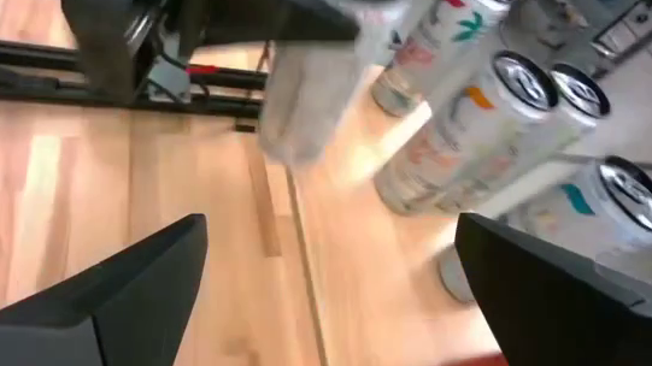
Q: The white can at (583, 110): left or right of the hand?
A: right
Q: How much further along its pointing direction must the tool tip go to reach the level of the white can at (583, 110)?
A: 17.0 cm
